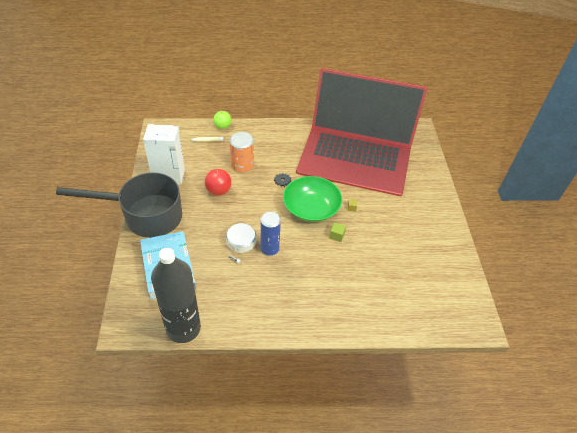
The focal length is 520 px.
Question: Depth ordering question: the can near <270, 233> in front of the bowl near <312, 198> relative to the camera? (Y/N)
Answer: Y

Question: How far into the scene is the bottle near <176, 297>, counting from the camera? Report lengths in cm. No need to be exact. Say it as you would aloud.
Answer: one hundred ten centimetres

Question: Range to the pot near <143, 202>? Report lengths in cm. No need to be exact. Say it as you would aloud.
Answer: one hundred fifty-four centimetres

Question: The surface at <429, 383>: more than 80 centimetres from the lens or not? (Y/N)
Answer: Y

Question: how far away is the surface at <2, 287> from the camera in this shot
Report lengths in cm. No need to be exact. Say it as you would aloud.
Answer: two hundred twenty centimetres

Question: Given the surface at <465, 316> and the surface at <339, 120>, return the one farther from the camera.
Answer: the surface at <339, 120>

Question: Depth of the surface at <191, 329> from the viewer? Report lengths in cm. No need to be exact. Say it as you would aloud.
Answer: one hundred twenty-three centimetres

